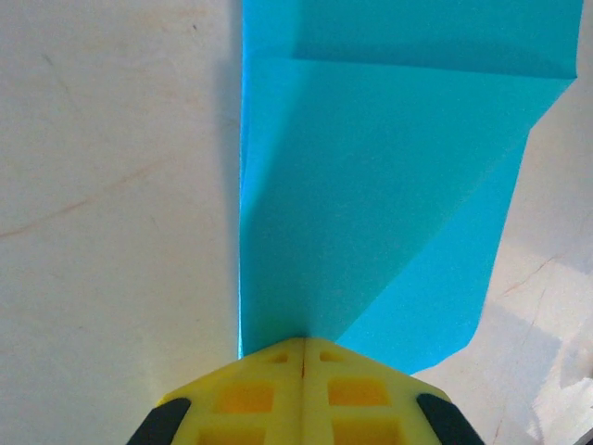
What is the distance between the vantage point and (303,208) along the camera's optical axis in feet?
0.249

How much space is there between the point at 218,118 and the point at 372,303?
6.4 centimetres

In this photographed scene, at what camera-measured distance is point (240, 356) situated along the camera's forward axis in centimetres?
8.4

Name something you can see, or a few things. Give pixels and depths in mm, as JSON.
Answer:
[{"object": "paper", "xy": [371, 185], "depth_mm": 83}]

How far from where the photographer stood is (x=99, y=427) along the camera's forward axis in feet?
0.234

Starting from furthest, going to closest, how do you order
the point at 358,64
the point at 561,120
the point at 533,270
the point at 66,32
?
the point at 533,270
the point at 561,120
the point at 358,64
the point at 66,32

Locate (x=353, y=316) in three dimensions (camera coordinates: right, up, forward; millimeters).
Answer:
(15, -25, 97)

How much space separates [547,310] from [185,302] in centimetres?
18.1

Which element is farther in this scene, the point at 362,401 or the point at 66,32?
the point at 362,401

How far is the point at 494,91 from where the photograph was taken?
0.303 feet

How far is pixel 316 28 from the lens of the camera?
64 millimetres

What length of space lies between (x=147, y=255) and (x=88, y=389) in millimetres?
28

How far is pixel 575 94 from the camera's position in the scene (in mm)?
120

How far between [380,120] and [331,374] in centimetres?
5.3

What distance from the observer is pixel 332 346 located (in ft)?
0.275

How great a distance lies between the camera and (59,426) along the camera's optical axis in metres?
0.067

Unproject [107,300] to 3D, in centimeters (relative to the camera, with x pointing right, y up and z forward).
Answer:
(-3.3, -1.4, 6.3)

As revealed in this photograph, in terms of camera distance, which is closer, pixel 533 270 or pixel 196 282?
pixel 196 282
